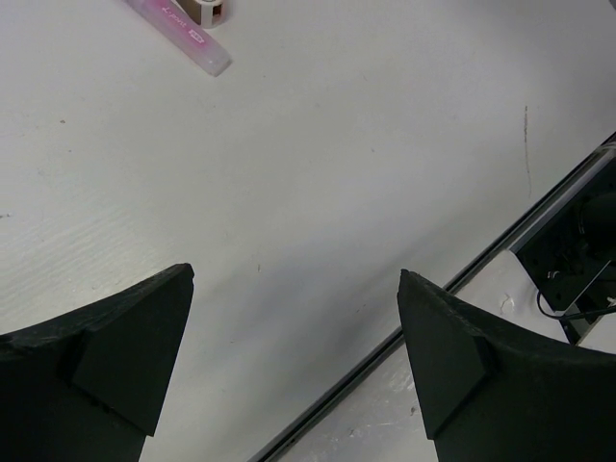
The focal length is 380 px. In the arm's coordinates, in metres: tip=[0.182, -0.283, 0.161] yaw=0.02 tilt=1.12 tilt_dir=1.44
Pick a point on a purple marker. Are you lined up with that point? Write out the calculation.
Purple marker: at (161, 13)
Spot straight below the gripper: (243, 295)
Error right in the image ~ -0.076 m
Error up in the image ~ 0.212 m
Image right, in the arm's axes = (cos(yaw), sin(yaw)) = (cos(0.02), sin(0.02)) = (1.000, 0.020)
Image up, in the arm's axes = (-sin(yaw), cos(yaw)) = (-0.020, 1.000)
Move = error right * image right + error up * image up = -0.076 * (1.000, 0.020) + 0.212 * (-0.020, 1.000) = (-0.080, 0.210) m
Target = tip + move = (0.182, -0.283) + (-0.080, 0.210) = (0.102, -0.073) m
Length of the move = sqrt((-0.080)**2 + 0.210**2) = 0.225 m
Lined up (within 0.02 m)? 0.225 >= 0.02, so no
